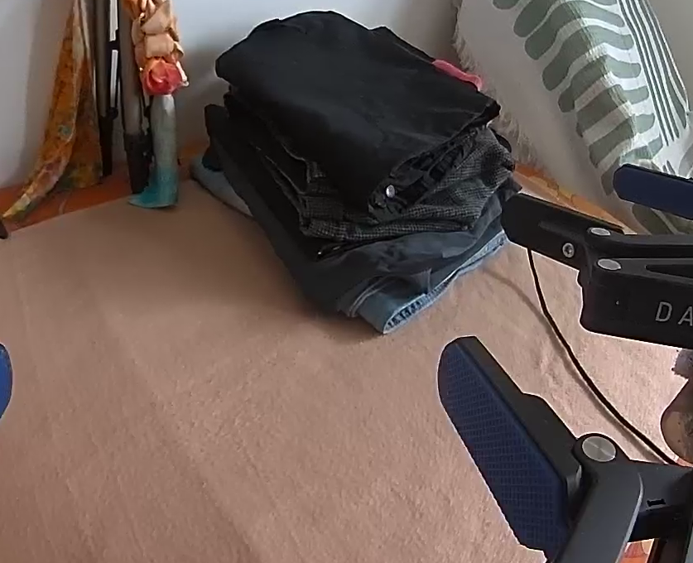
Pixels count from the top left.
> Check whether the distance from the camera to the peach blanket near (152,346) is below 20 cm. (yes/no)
No
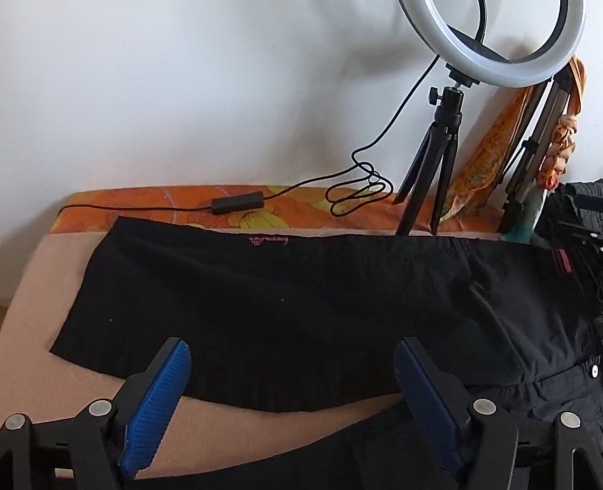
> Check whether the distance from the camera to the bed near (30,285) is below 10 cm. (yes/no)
No
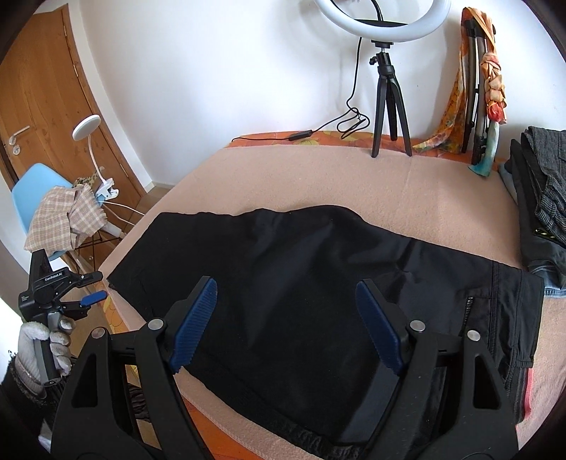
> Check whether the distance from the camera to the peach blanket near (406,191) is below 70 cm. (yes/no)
Yes
